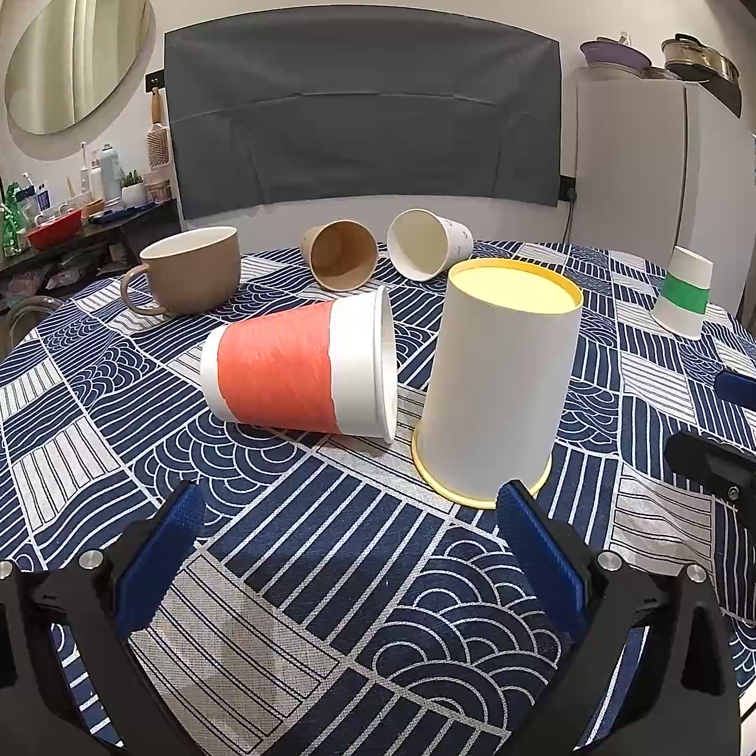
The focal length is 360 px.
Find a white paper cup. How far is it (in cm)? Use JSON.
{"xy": [427, 243], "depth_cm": 34.9}
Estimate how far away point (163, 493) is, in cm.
15.8
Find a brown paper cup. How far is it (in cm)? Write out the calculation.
Position in the image: (341, 255)
Opposite edges: (309, 267), (377, 244)
Size in the image = √((377 − 309)² + (267 − 244)²) = 72 px
Actual size ≈ 7.1 cm
Distance from the camera = focal length × actual size ÷ size in the image = 360 × 7.1 ÷ 72 = 35.5 cm
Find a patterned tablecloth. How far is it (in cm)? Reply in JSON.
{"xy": [326, 558], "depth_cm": 13.2}
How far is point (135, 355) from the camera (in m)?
0.267
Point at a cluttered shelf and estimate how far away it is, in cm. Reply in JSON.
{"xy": [73, 234], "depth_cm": 65.7}
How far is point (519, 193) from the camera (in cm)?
92.2
